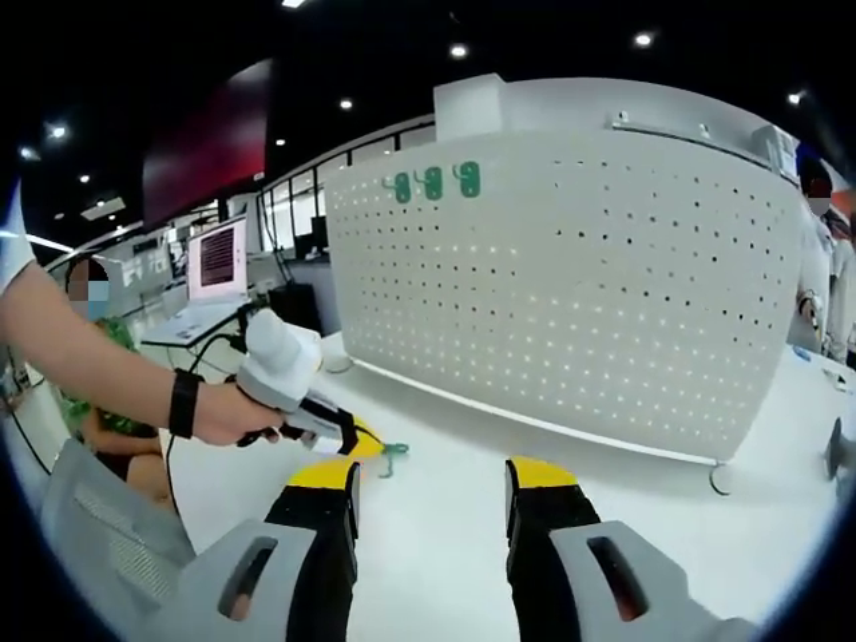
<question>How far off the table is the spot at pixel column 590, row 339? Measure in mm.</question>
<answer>~142 mm</answer>
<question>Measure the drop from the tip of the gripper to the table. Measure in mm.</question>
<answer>~168 mm</answer>
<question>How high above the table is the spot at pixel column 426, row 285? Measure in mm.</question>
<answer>~175 mm</answer>
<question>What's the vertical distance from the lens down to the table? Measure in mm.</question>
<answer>~269 mm</answer>
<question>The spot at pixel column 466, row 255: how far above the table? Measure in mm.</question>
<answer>~220 mm</answer>
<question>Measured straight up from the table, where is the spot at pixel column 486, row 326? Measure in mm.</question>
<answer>~133 mm</answer>
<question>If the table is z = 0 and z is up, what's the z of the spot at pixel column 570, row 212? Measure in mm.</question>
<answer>~278 mm</answer>
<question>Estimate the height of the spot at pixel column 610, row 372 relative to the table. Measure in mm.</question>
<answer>~106 mm</answer>
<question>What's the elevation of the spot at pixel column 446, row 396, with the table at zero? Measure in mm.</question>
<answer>~0 mm</answer>
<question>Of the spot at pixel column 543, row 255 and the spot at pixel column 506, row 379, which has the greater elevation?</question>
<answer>the spot at pixel column 543, row 255</answer>
